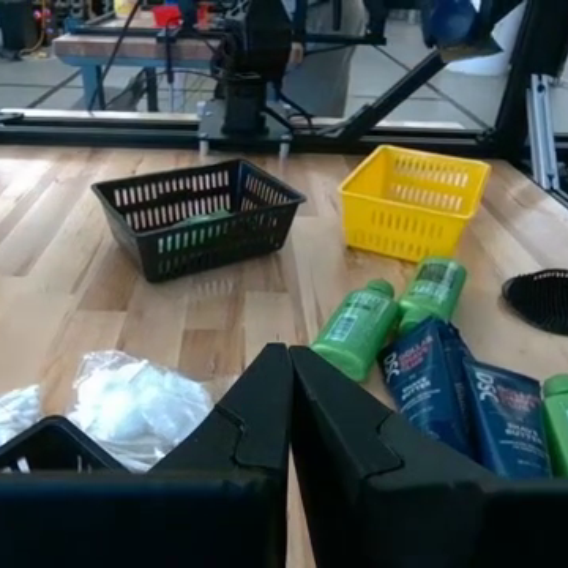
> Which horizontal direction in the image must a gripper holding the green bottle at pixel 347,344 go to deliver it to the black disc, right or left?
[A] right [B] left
A
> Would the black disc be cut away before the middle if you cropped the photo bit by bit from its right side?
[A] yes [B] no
A
